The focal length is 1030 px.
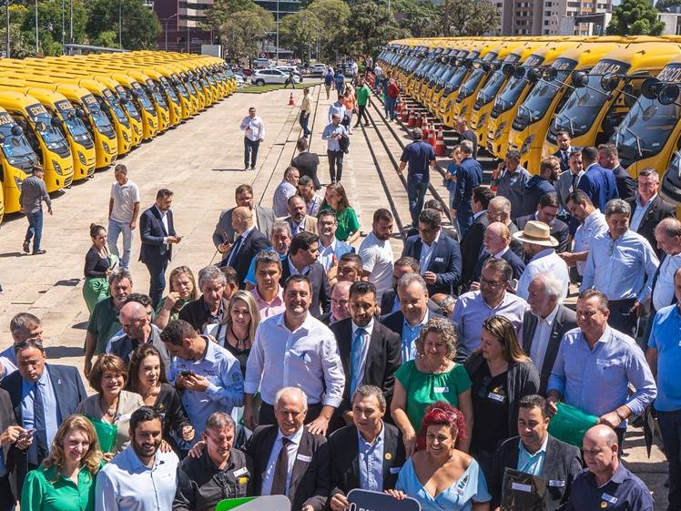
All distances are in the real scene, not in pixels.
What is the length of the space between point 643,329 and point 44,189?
1124 centimetres

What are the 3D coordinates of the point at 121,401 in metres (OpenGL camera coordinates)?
(-1.34, -0.89, -6.27)

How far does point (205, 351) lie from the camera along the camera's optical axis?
22.0ft

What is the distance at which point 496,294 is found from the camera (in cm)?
718

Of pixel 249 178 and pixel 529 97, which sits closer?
pixel 529 97

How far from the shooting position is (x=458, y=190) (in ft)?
45.1

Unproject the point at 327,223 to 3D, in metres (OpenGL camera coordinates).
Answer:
(-0.13, 0.30, -9.73)

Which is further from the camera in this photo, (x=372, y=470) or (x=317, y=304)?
(x=317, y=304)

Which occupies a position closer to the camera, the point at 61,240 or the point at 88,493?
the point at 88,493

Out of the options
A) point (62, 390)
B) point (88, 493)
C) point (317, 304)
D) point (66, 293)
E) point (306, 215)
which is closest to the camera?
point (88, 493)

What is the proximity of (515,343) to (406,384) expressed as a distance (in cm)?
72

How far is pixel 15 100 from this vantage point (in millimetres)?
22710

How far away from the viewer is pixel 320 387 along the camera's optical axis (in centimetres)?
673

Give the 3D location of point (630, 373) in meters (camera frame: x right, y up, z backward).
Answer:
(1.82, -0.74, -6.46)

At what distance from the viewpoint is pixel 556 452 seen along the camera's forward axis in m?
5.67

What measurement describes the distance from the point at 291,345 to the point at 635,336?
3843 millimetres

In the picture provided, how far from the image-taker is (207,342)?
6781 millimetres

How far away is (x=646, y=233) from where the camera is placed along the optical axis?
10.7 meters

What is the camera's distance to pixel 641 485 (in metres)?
5.27

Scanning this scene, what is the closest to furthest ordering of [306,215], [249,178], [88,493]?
[88,493] < [306,215] < [249,178]

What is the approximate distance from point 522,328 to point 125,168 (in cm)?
847

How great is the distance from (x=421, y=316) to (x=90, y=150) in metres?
19.5

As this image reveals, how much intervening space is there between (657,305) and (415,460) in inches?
133
